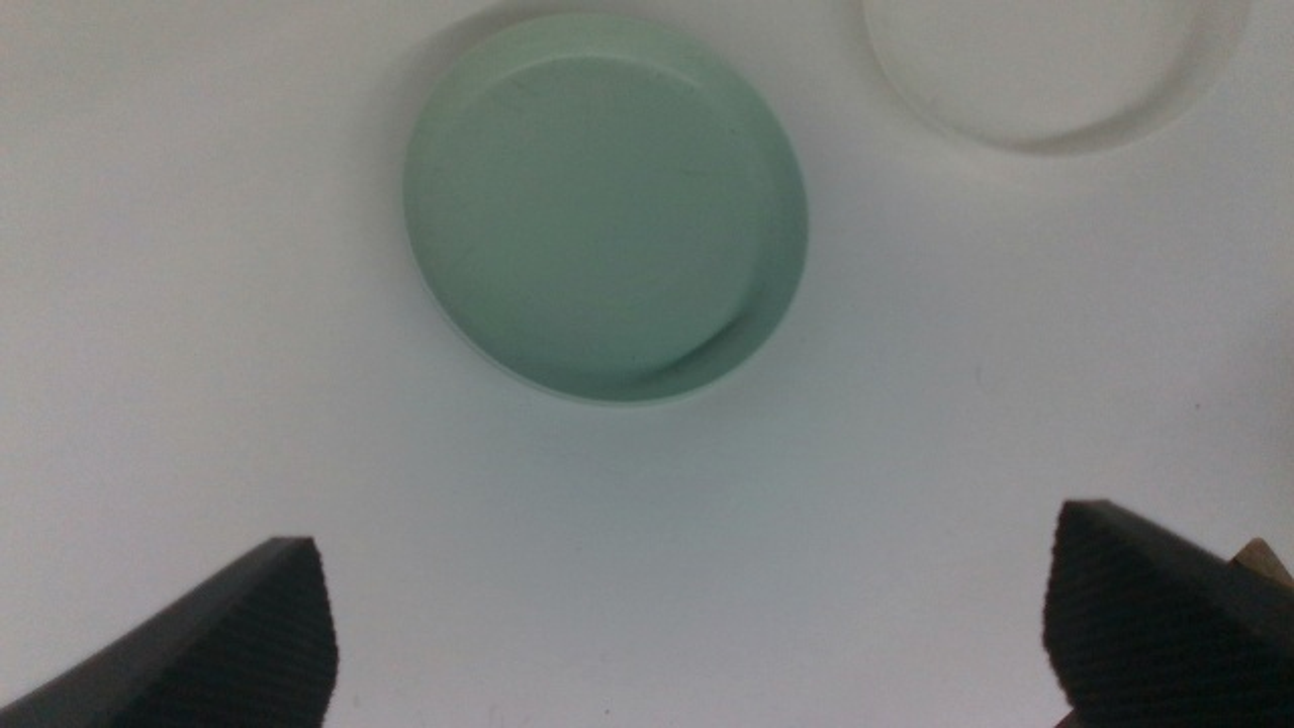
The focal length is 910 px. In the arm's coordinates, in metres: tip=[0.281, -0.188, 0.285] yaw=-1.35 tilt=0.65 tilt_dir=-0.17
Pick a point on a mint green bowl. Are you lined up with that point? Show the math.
Mint green bowl: at (609, 229)
Going straight down, the gripper lands at: (483, 592)
Gap right in the picture ≈ 0.056 m
Gap up in the picture ≈ 0.165 m
Picture right, in the arm's axes = (cos(yaw), sin(yaw)) = (cos(-1.35), sin(-1.35)) = (0.219, -0.976)
Picture up, in the arm's axes = (-sin(yaw), cos(yaw)) = (0.976, 0.219)
Move = gap right × picture right + gap up × picture up = 0.056 × (0.219, -0.976) + 0.165 × (0.976, 0.219) = (0.173, -0.019) m
Target = tip + move = (0.281, -0.188) + (0.173, -0.019) = (0.454, -0.207) m
Length of the move = √(0.173² + (-0.019)²) = 0.174 m
Lined up (within 0.02 m)? 0.174 ≥ 0.02, so no
